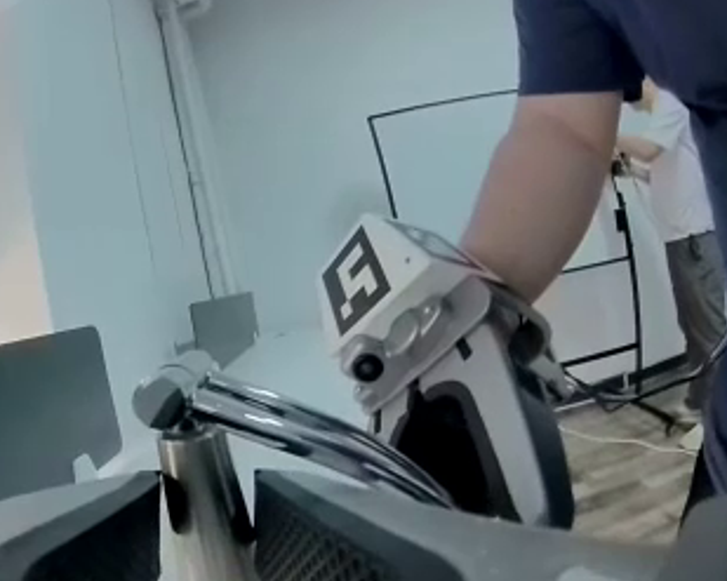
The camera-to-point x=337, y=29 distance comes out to 1.90 metres.
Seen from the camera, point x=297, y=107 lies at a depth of 1.85 metres.
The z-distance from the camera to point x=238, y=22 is 1.78 metres.
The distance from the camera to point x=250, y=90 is 1.79 metres.
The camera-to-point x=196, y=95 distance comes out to 1.60 metres.
